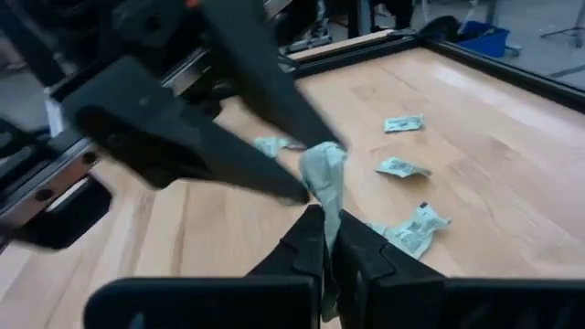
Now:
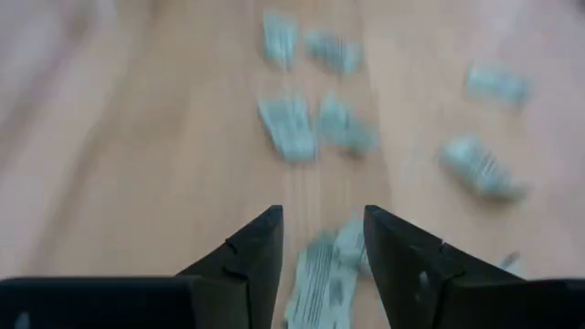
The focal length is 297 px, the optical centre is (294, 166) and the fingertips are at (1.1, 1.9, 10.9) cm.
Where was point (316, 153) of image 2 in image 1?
[305, 196]
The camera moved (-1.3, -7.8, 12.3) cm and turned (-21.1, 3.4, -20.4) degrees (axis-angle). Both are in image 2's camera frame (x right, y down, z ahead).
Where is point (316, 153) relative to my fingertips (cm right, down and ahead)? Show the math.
In image 1: (305, 196)
Lens distortion: small
With the camera's turn undone = (305, 196) rotated by (21.1, -3.4, 20.4) degrees = (296, 86)
Shift in y = 86 - 153 = -67 px
Pixels from centre = 86 - 166 = -80 px
Depth = (focal length × move down - pixels from centre × move ahead) / shift = (297 × (-7.8) - (-80) × 12.3) / (-67) = (-2316.6 - (-984)) / (-67) = -1332.6 / (-67) = 19.9 cm
Right of the camera = (x - centre x) × depth / focal length = (316 - 294) × 19.9 / 297 = 1.5 cm
Down from the camera = (y - centre y) × depth / focal length = (153 - 166) × 19.9 / 297 = -0.9 cm
From the fingertips = (right, down, depth) - fingertips = (1.5, -0.9, 19.9) - (1.1, 1.9, 10.9) = (0.4, -2.8, 9.0) cm
Is that point where the fingertips would close? no
